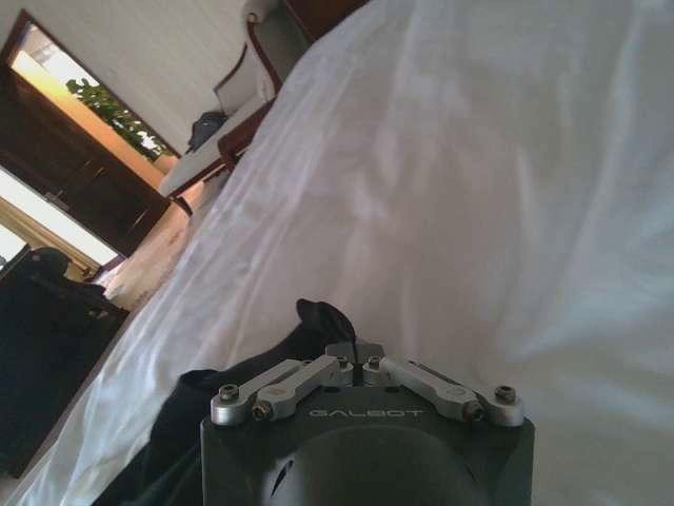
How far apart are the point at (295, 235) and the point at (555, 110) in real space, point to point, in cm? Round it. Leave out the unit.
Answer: 28
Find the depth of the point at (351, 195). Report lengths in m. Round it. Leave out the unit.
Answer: 0.45
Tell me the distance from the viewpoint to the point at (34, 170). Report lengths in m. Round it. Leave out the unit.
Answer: 4.04
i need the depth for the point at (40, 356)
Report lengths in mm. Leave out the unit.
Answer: 2709
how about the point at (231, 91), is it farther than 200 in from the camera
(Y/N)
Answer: N
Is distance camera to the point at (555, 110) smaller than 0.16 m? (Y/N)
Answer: N
